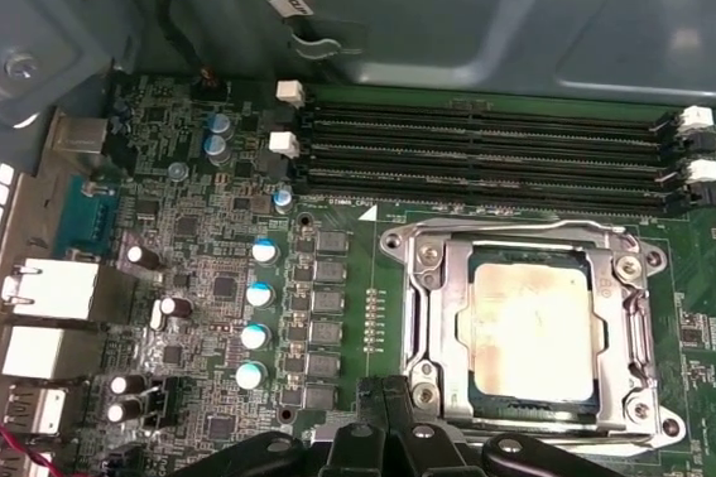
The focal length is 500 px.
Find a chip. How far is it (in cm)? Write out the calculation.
Position in the image: (321, 365)
Opposite edges: (306, 363), (338, 367)
Size in the image = √((338 − 306)² + (367 − 363)²) = 32 px
Real size ≈ 1.1 cm
Depth = focal length × real size ÷ size in the image = 500 × 1.1 ÷ 32 = 17.2 cm
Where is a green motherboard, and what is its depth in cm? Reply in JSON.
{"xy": [203, 220], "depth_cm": 18.3}
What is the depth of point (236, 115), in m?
0.196
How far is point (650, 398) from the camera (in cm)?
16.1
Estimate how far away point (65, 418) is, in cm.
15.3
